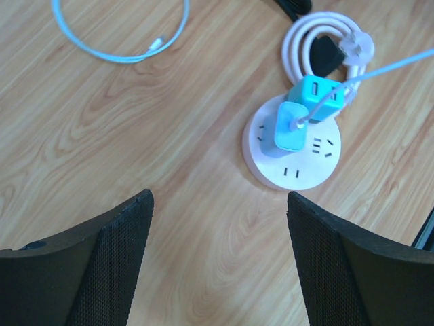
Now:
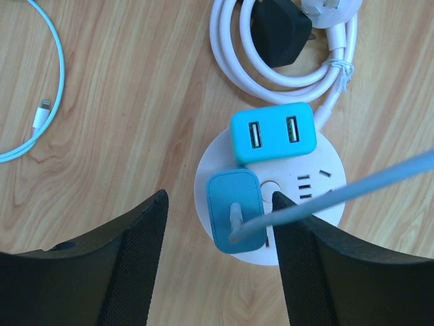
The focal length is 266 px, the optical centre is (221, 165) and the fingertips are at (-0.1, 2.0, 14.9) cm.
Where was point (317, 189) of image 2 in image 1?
[323, 150]
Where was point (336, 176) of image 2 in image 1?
[336, 146]
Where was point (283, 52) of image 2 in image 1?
[323, 67]
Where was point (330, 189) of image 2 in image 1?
[330, 152]
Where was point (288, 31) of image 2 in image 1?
[332, 55]
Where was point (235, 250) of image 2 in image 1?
[286, 143]
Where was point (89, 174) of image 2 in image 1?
[172, 95]
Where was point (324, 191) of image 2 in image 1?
[326, 152]
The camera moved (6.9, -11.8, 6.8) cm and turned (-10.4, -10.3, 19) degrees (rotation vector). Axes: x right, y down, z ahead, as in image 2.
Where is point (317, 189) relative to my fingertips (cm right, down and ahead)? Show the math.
In image 1: (323, 150)
Lens distortion: small
With the camera's turn undone = (323, 150) rotated by (10.4, 10.3, -19) degrees = (367, 52)
Disparity in y = 52 - 189 = -137 px
Pixels from centre = 52 - 165 = -113 px
Depth = (focal length * move down - pixels from centre * move ahead) / disparity = (266 * (-11.8) - (-113) * 6.8) / (-137) = (-3138.8 - (-768.4)) / (-137) = -2370.4 / (-137) = 17.3 cm
Right of the camera = (x - centre x) * depth / focal length = (317 - 221) * 17.3 / 266 = 6.2 cm
Down from the camera = (y - centre y) * depth / focal length = (189 - 165) * 17.3 / 266 = 1.6 cm
From the fingertips = (right, down, depth) - fingertips = (6.2, 1.6, 17.3) - (-0.1, 2.0, 14.9) = (6.3, -0.4, 2.4) cm
Between the fingers? no
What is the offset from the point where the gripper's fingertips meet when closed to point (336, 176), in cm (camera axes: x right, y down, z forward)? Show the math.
In image 1: (336, 146)
Lens distortion: small
With the camera's turn undone = (336, 146) rotated by (10.4, 10.3, -19) degrees = (381, 41)
Disparity in y = 41 - 176 = -135 px
Pixels from centre = 41 - 165 = -124 px
Depth = (focal length * move down - pixels from centre * move ahead) / disparity = (266 * (-11.8) - (-124) * 6.8) / (-135) = (-3138.8 - (-843.2)) / (-135) = -2295.6 / (-135) = 17.0 cm
Right of the camera = (x - centre x) * depth / focal length = (336 - 221) * 17.0 / 266 = 7.3 cm
Down from the camera = (y - centre y) * depth / focal length = (176 - 165) * 17.0 / 266 = 0.7 cm
From the fingertips = (right, down, depth) - fingertips = (7.3, 0.7, 17.0) - (-0.1, 2.0, 14.9) = (7.4, -1.3, 2.1) cm
Between the fingers? no
